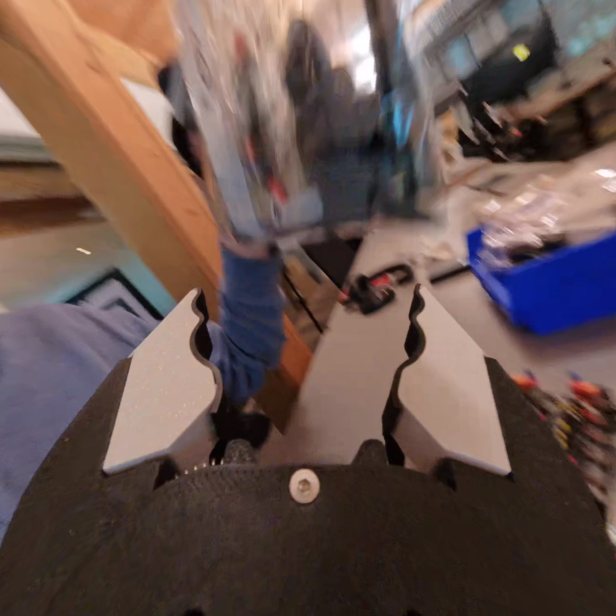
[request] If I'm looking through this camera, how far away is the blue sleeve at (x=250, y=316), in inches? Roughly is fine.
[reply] 15 inches
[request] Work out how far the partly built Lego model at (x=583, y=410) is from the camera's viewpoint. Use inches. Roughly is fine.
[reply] 8 inches
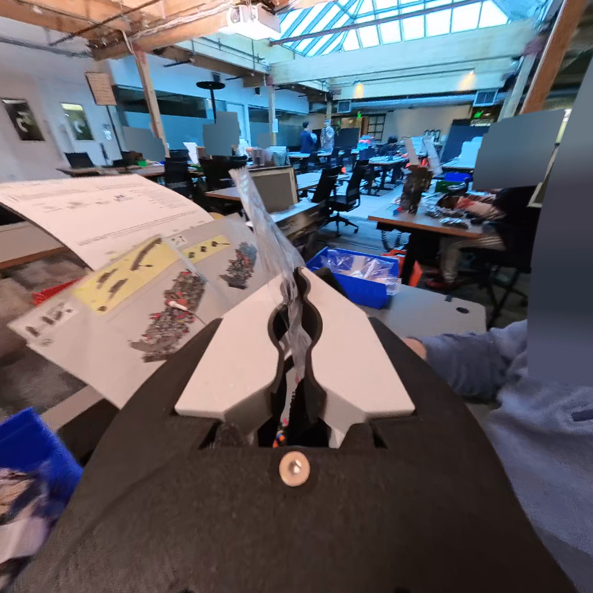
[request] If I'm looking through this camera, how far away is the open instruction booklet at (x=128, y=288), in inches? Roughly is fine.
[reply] 15 inches
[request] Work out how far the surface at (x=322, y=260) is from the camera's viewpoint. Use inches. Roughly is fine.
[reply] 35 inches
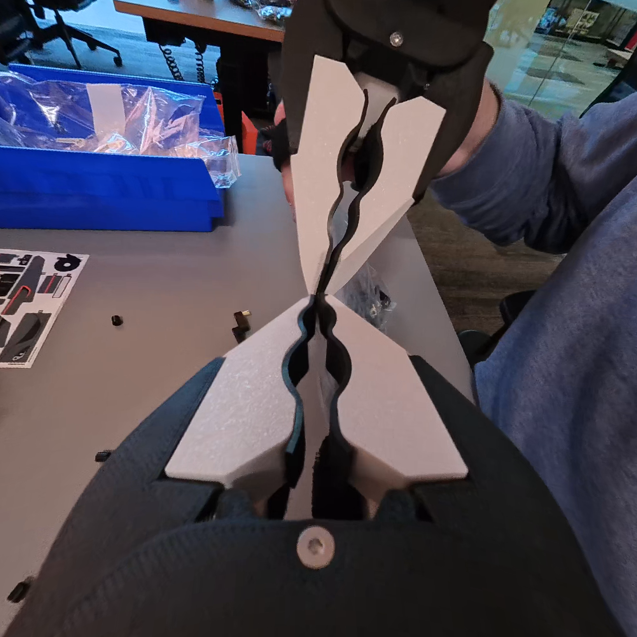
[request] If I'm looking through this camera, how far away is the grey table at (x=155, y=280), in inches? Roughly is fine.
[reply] 14 inches
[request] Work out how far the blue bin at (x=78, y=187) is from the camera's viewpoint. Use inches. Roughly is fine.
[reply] 13 inches
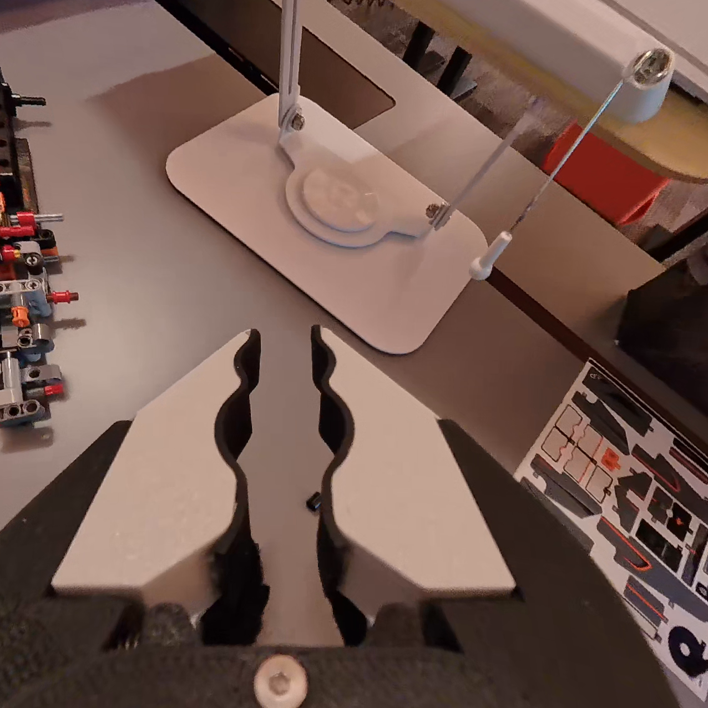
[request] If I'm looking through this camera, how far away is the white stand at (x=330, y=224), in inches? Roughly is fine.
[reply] 13 inches
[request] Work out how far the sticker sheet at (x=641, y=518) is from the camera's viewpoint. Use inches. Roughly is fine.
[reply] 13 inches
